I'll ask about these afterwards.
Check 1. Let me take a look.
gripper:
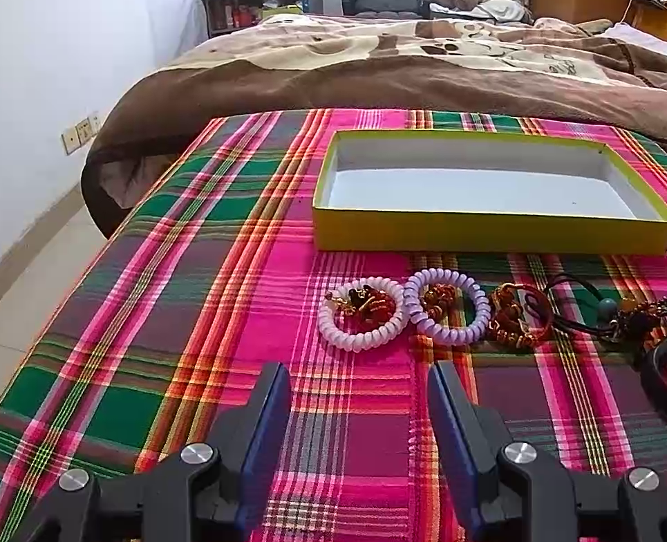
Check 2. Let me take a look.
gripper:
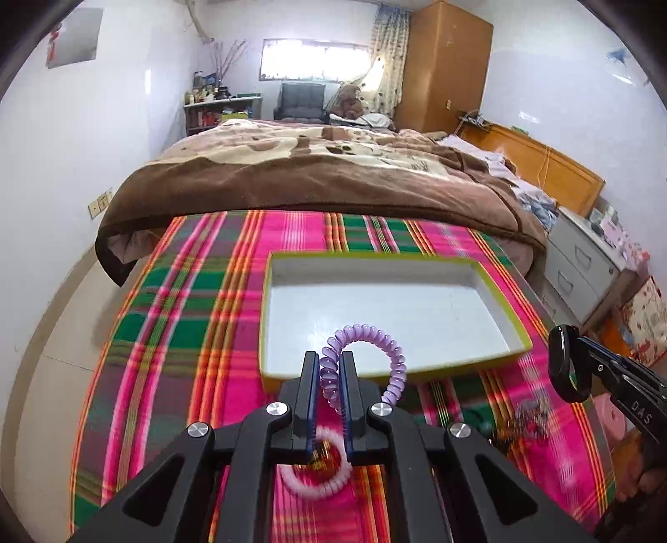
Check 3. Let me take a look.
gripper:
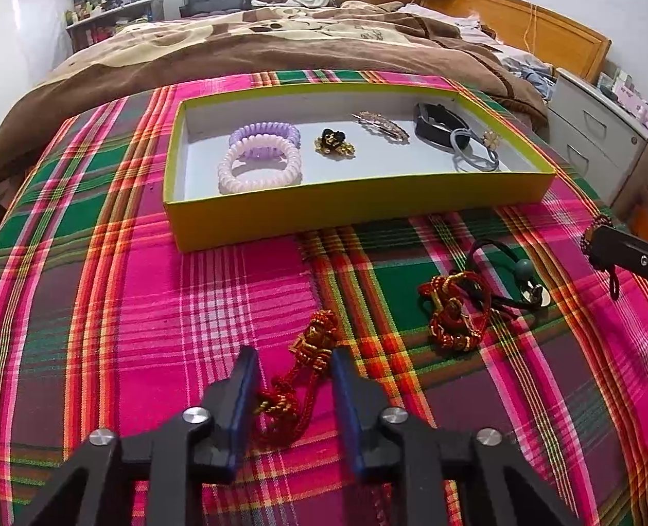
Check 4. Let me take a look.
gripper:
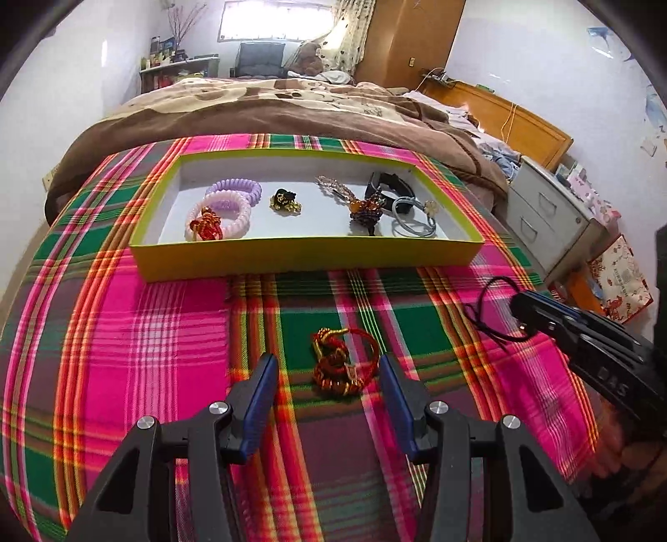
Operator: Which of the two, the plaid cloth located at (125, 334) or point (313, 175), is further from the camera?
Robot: point (313, 175)
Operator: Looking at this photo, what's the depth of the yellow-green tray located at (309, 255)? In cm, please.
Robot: 16.3cm
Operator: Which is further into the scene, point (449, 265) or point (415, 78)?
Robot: point (415, 78)
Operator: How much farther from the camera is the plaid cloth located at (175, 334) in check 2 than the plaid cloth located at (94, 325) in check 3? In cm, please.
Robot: 9.5cm
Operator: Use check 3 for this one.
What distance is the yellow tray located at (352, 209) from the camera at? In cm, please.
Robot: 16.8cm
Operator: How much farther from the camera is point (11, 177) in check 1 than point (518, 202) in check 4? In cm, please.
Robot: 33.7cm
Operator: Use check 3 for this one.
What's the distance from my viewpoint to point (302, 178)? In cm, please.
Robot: 20.2cm
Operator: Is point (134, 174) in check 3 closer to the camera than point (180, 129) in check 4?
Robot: yep
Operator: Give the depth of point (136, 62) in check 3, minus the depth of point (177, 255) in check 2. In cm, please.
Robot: 27.2cm
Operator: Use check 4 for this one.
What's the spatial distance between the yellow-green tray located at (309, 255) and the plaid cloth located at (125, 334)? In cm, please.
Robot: 13.0cm
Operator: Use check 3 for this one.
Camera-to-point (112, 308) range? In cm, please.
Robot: 13.0cm
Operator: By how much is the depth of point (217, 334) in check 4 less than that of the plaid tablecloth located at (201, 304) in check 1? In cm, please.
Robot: 12.3cm
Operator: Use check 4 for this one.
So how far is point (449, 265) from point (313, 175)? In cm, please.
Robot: 17.2cm
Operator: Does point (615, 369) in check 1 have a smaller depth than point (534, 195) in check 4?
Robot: yep
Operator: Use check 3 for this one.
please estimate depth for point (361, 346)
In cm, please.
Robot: 13.3cm
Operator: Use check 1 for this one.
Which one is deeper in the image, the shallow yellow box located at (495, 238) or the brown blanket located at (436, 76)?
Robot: the brown blanket
